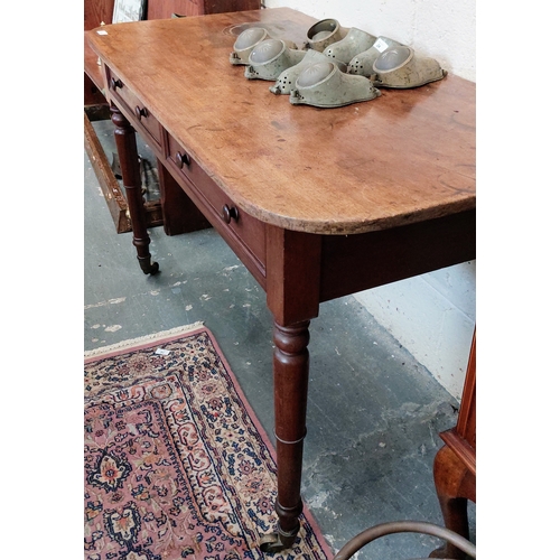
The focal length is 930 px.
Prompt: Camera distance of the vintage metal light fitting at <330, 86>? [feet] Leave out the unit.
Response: 6.7

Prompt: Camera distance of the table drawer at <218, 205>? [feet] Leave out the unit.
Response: 6.6

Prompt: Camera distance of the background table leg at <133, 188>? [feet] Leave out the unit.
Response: 10.3

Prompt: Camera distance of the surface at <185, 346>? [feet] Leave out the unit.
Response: 9.5

